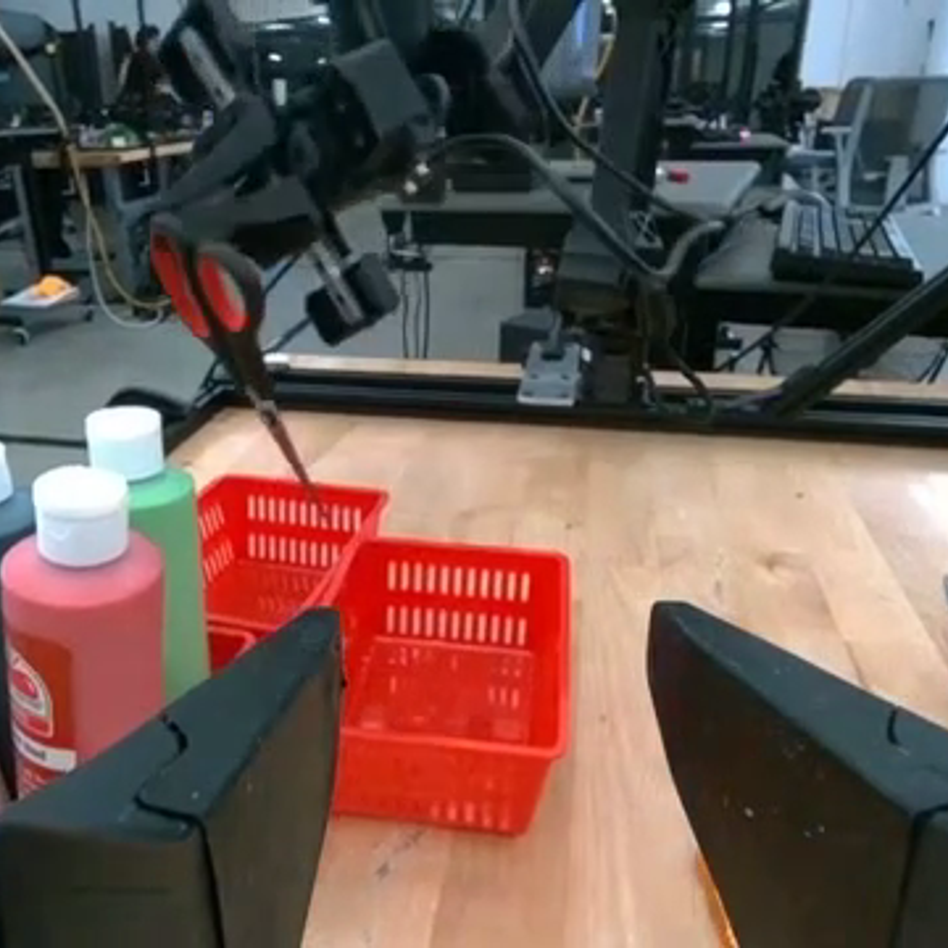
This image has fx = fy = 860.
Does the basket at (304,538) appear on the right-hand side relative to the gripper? nope
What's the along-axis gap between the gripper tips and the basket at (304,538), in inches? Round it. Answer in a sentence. The remaining forward travel before the fingers are even with the basket at (304,538) is 15 inches.
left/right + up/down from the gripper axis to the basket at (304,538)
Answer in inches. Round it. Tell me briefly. Go 3 inches left and 6 inches down.
